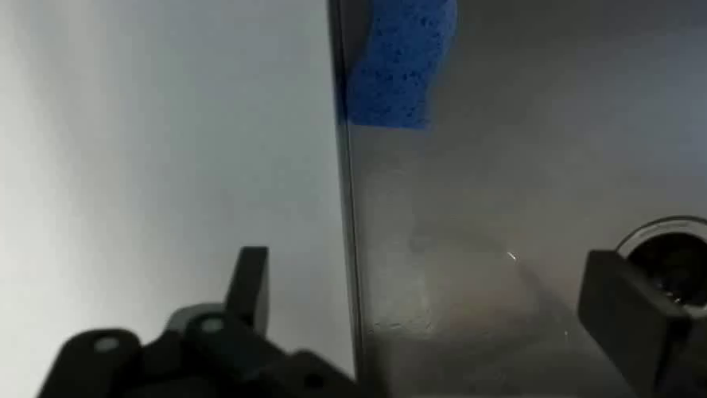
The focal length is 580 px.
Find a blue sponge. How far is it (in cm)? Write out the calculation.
Position in the image: (414, 9)
Edge pixels: (365, 47), (438, 65)
Apparent size = √((438 − 365)² + (65 − 47)²) = 75 px
Actual size ≈ 4.1 cm
Depth = focal length × actual size / apparent size = 580 × 4.1 / 75 = 31.7 cm
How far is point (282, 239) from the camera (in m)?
0.369
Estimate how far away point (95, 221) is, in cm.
38.0
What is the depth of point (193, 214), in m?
0.370
